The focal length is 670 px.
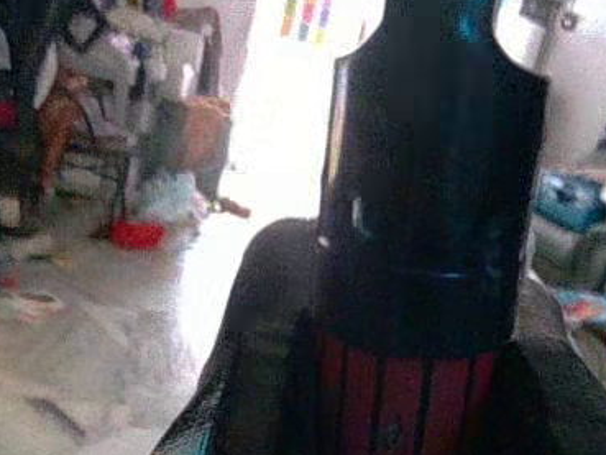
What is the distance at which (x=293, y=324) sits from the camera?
7.7cm

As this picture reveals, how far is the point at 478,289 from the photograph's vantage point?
6.6 centimetres

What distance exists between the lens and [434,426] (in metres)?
0.070

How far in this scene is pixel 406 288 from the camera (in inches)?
2.57

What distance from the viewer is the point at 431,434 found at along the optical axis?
70 mm

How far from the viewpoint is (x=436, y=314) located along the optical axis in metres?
0.065
